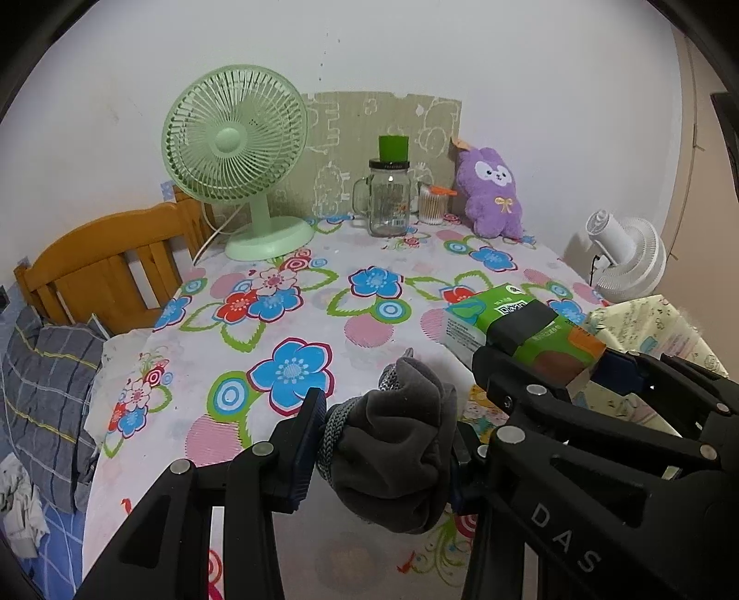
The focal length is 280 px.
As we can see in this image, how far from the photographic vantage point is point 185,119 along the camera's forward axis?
0.24 m

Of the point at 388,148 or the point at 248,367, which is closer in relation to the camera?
the point at 248,367

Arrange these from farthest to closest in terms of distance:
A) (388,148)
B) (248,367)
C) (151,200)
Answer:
(151,200) > (388,148) > (248,367)

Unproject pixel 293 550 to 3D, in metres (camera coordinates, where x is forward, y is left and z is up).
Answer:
(0.140, 0.053, -0.153)

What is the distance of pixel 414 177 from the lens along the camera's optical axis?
1.868ft

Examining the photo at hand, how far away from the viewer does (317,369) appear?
0.876ft

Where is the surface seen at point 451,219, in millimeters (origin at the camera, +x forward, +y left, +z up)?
(596, -179, 235)

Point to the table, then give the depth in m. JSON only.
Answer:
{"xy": [324, 333], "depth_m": 0.307}

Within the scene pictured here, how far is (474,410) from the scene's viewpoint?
0.662 ft

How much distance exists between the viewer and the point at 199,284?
388 mm

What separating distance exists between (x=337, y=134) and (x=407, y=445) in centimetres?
59.4

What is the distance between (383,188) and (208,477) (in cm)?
47.5

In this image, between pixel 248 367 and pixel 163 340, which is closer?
pixel 248 367

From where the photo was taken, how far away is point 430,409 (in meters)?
0.08

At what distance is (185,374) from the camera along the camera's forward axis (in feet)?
0.83

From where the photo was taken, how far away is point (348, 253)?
0.45m

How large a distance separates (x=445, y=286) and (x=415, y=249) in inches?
4.71

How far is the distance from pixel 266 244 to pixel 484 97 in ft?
1.86
